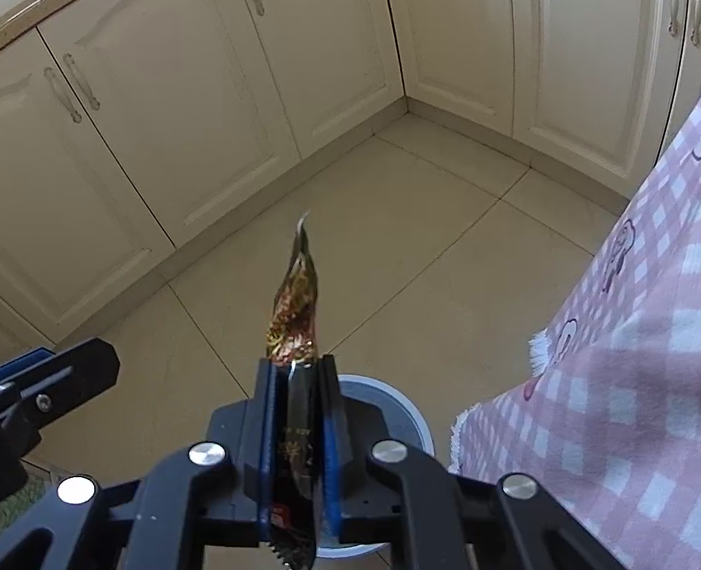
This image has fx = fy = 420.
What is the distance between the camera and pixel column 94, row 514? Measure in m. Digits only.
0.057
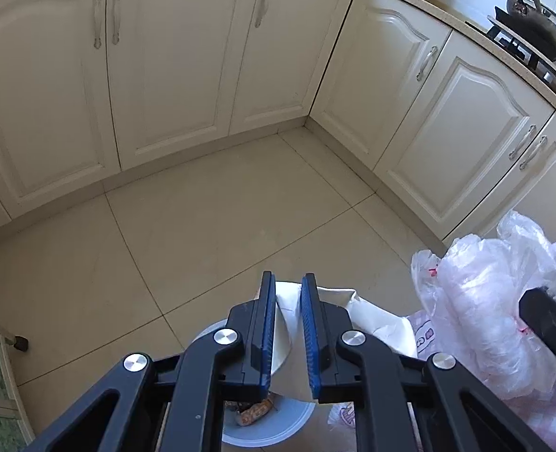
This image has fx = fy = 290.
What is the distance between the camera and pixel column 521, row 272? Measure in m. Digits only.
0.110
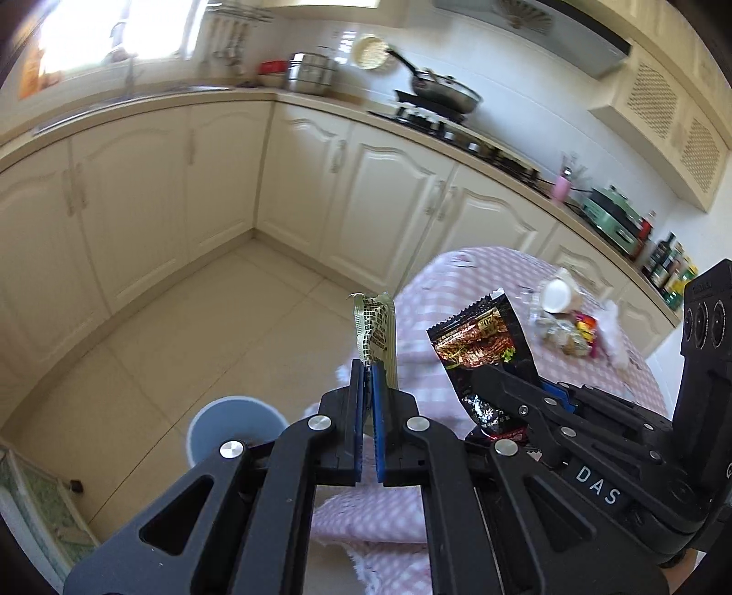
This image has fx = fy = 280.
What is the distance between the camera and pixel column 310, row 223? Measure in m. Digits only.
1.224
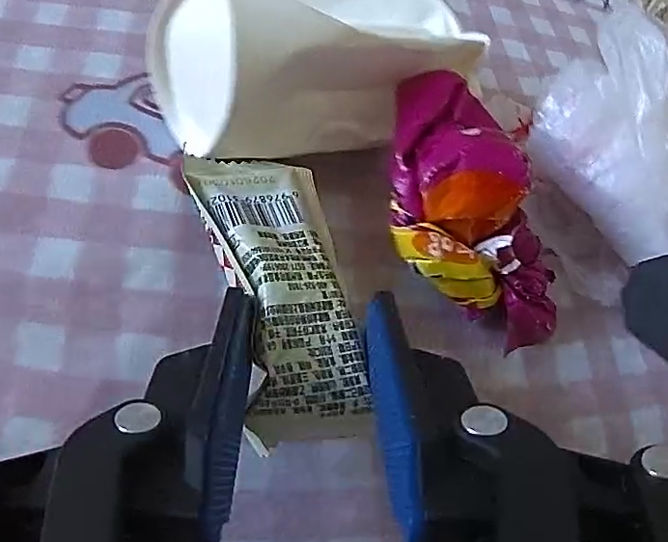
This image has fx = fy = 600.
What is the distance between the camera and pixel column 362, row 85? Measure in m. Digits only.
0.155
